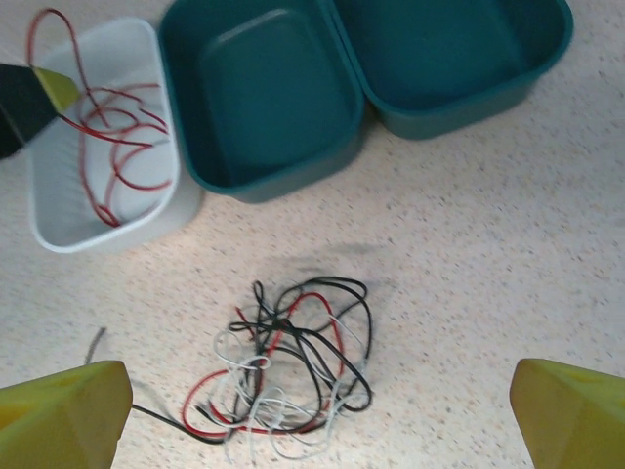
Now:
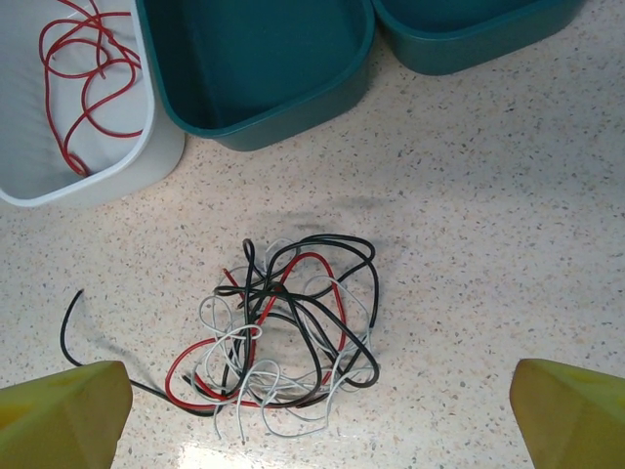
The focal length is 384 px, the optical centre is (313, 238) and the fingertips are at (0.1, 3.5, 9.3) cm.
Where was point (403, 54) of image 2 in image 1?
[389, 124]
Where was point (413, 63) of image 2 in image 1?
[398, 131]
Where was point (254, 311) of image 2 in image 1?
[262, 344]
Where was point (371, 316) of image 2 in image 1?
[366, 349]
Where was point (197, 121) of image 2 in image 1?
[214, 179]
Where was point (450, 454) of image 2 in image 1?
out of view
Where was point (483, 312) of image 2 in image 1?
[465, 344]
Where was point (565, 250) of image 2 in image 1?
[533, 289]
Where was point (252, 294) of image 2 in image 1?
[261, 329]
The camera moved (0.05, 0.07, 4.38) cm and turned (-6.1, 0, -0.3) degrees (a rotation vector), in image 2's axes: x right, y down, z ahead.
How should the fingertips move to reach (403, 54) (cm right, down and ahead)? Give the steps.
Match in image 1: (389, 124)
Lens distortion: small, but there's too little parallax to triangulate reliably
Depth ≈ 27.8 cm
Right of the camera ≈ 6.6 cm
Down from the camera ≈ -13.5 cm
From the fingertips = (right, down, depth) − fingertips = (6.6, -13.5, 27.8) − (0.1, 3.5, 9.3) = (6.5, -17.0, 18.5) cm
Between the fingers? no
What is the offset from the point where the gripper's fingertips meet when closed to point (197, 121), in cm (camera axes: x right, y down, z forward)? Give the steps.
Match in image 1: (214, 179)
Lens distortion: small
Without the rotation = (214, 179) rotated by (6.1, 0, 0.3) degrees = (212, 136)
Disparity in x = 212 − 197 = 15 px
Pixels from centre = 212 − 313 = -101 px
Depth = (focal length × move right − pixels from centre × move ahead) ÷ disparity = (384 × 0.05 − (-101) × 4.38) ÷ 15 = (19.2 − (-442.38)) ÷ 15 = 461.58 ÷ 15 = 30.8 cm
Right of the camera = (x − centre x) × depth ÷ focal length = (197 − 313) × 30.8 ÷ 384 = -9.3 cm
Down from the camera = (y − centre y) × depth ÷ focal length = (121 − 238) × 30.8 ÷ 384 = -9.4 cm
From the fingertips = (right, down, depth) − fingertips = (-9.3, -9.4, 30.8) − (0.1, 3.5, 9.3) = (-9.4, -12.9, 21.5) cm
Between the fingers? no
